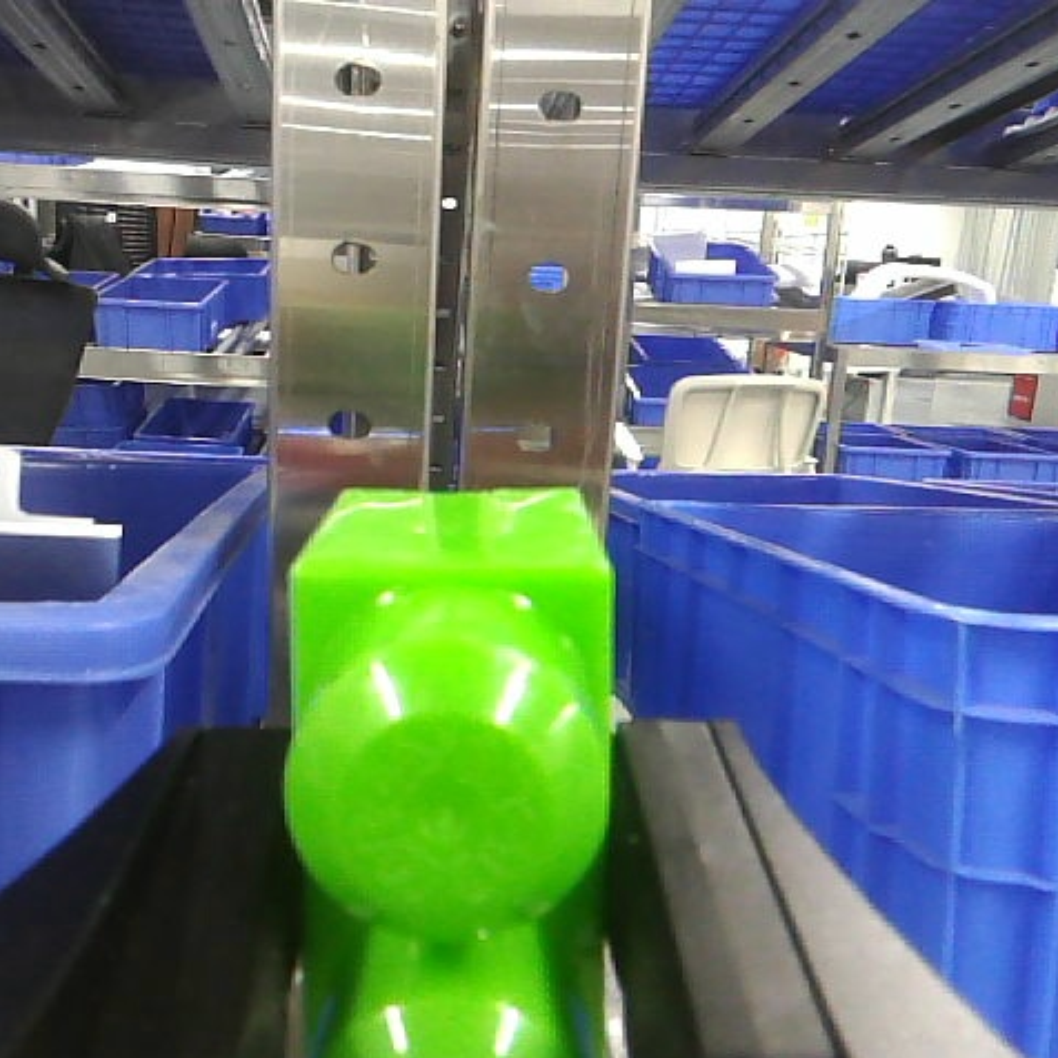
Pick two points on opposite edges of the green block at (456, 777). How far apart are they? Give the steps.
Actual size ≈ 2.7 cm
Edges: (287, 777), (607, 777)
Size in the image = 607 − 287 = 320 px
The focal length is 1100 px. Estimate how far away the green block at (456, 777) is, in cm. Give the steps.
Distance = focal length × actual size ÷ size in the image = 1100 × 2.7 ÷ 320 = 9.3 cm
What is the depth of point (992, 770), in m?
0.326
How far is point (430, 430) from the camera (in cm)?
38.0
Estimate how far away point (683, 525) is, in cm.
58.7
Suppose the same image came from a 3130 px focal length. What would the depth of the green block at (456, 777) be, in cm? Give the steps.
Distance = focal length × actual size ÷ size in the image = 3130 × 2.7 ÷ 320 = 26.4 cm
